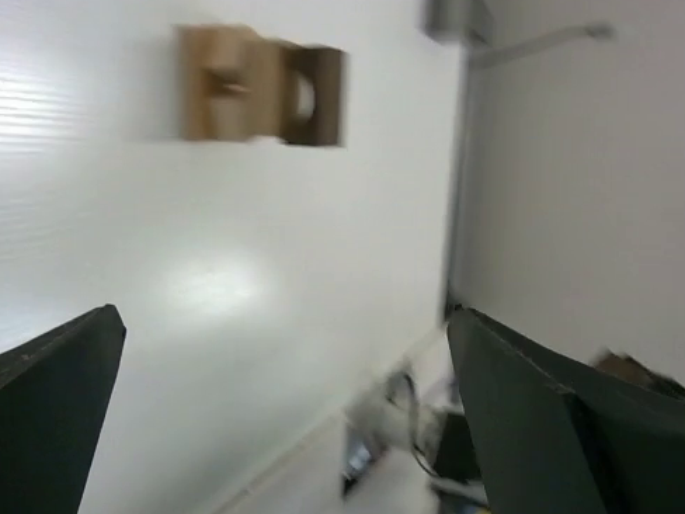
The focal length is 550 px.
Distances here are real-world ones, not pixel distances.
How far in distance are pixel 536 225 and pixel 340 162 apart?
23.58 inches

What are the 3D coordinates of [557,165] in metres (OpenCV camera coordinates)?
(0.386, -0.166, 1.010)

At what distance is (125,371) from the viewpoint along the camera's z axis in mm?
352

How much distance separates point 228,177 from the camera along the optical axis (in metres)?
0.411

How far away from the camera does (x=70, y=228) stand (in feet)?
0.991

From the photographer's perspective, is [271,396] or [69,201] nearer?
[69,201]

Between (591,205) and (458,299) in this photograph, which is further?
(458,299)

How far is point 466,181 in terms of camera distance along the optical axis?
1.097m

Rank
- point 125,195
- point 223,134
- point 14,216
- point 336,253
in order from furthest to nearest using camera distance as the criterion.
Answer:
1. point 336,253
2. point 223,134
3. point 125,195
4. point 14,216

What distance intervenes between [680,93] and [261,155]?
786 millimetres

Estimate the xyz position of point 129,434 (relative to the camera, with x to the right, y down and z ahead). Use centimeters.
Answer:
(-14.4, 12.0, 36.4)

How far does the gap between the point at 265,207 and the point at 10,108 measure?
223 mm

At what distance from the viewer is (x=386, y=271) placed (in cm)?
69.7

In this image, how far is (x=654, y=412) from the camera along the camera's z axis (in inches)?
3.01

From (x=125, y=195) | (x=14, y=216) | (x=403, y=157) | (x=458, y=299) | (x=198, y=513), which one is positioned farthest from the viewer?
(x=458, y=299)

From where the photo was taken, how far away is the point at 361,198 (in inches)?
23.94

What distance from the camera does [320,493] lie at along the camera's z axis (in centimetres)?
62.6

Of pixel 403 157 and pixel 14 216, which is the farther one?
pixel 403 157

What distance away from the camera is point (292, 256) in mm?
506

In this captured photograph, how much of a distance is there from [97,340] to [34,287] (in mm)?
193

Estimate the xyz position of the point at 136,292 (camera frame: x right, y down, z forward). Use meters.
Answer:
(-0.134, 0.023, 0.350)

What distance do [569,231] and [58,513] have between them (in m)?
1.013

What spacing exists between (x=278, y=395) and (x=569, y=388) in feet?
1.494
